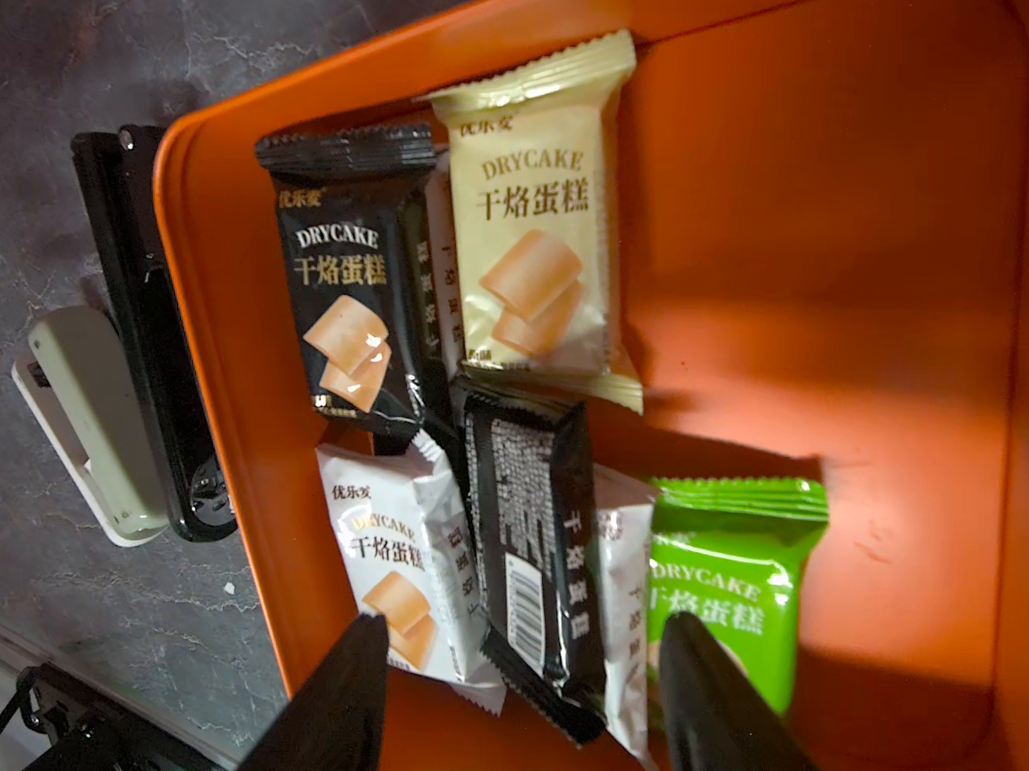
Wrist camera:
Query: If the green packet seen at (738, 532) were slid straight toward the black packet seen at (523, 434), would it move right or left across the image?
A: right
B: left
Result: B
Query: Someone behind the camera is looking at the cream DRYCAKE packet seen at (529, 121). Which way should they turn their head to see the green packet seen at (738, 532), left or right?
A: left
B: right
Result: B
